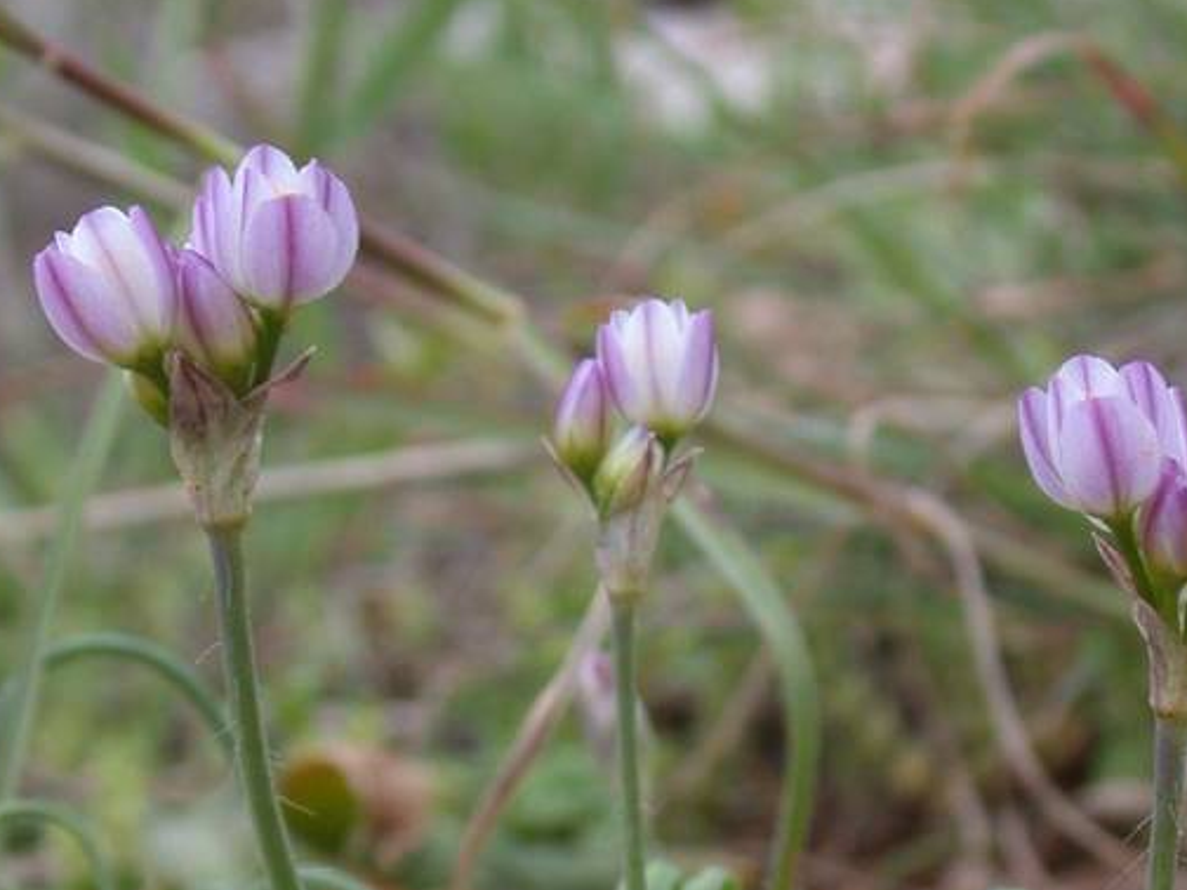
Find the real distance, not the image one, between the hairy flower stalk seen at (210, 429) and the pink and white flower cluster seen at (206, 274). Use cm. Just the number.
1.1
Depth to the pink and white flower cluster seen at (206, 274), please. Use cm. Just the number.
26.3
Report the depth value at the hairy flower stalk seen at (210, 429). Use cm. Just the number.
26.6
